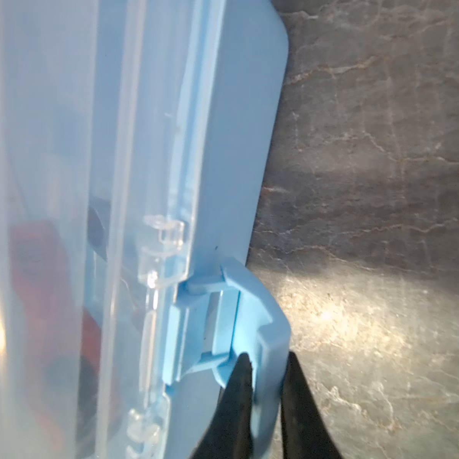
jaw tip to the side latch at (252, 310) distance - 1in
